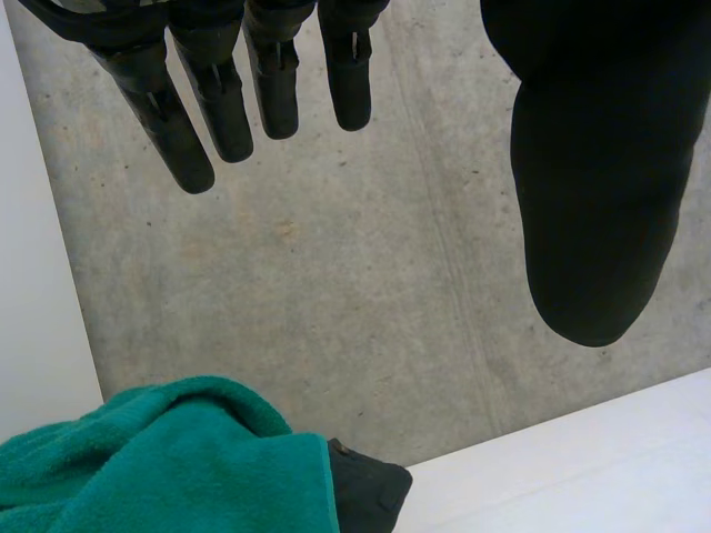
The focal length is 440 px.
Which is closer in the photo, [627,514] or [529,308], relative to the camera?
[627,514]

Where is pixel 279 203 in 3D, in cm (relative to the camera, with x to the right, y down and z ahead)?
(-12.1, -10.4, 68.3)

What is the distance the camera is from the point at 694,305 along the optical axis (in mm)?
754

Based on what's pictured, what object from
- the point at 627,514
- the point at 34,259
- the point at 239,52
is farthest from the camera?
the point at 239,52

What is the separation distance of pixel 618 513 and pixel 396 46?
706 millimetres

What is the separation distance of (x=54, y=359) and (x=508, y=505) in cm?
59.0

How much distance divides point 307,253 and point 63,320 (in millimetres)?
351

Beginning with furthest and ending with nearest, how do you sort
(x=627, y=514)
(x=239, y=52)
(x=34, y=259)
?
(x=239, y=52) → (x=34, y=259) → (x=627, y=514)

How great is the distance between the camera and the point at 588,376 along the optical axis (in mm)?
726

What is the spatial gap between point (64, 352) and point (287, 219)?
1.169ft

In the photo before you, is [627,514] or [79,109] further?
[79,109]

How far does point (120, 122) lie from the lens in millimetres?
661

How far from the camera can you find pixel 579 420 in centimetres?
68.4

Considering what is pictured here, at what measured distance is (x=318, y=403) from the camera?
67.6cm

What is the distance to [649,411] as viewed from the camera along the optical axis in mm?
644

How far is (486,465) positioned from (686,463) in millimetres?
235

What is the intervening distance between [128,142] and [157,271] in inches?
7.96

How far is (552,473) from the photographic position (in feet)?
1.79

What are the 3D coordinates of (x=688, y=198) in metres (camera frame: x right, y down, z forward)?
(0.585, -0.127, 0.762)

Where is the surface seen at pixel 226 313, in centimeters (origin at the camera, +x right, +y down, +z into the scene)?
(-20.0, 6.7, 66.7)

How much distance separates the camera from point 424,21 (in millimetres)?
723

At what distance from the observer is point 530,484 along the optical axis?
1.755ft

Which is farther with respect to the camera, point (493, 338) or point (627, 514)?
point (493, 338)
